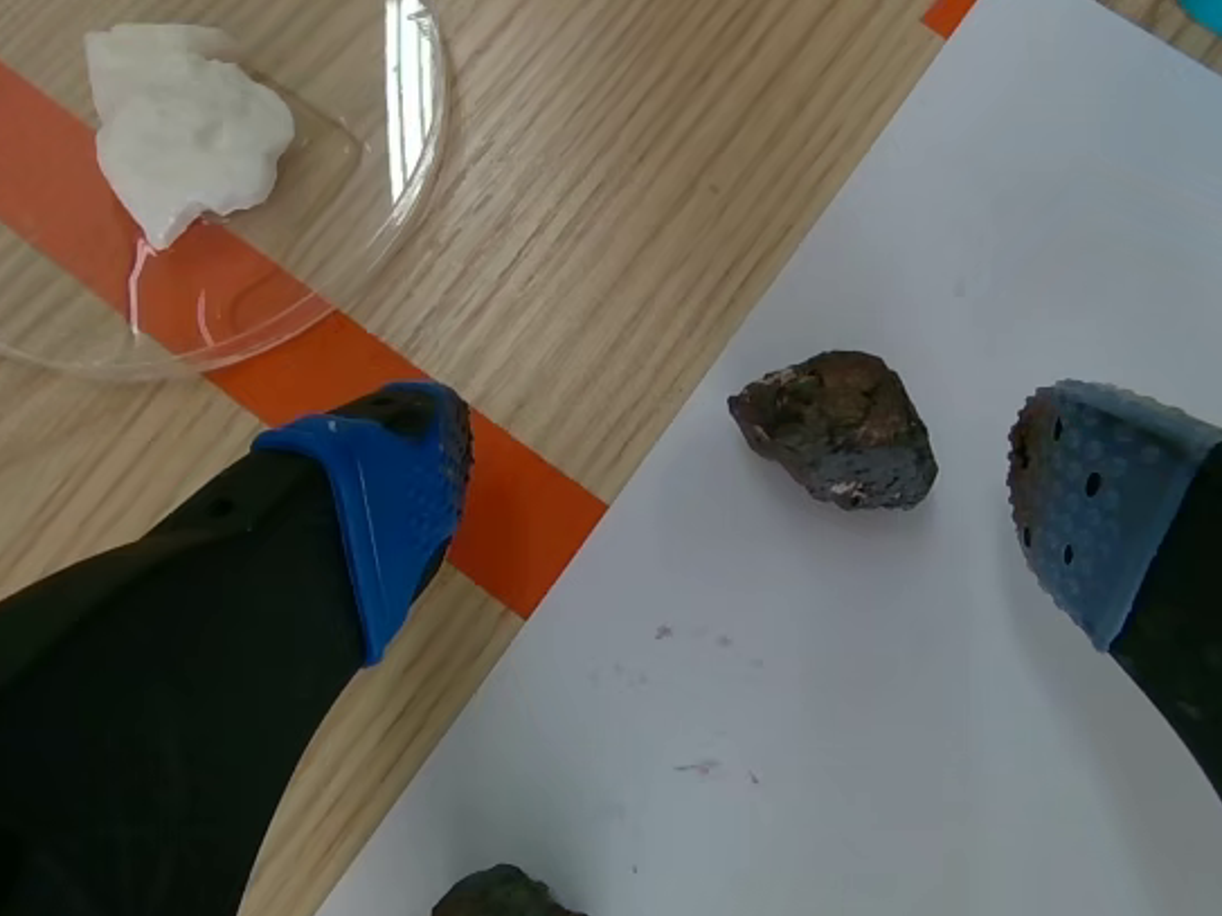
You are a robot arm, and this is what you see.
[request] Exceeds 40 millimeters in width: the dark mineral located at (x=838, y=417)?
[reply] no
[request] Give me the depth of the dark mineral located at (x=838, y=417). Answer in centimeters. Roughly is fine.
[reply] around 11 centimeters
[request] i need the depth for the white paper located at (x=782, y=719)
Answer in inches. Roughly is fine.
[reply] around 5 inches
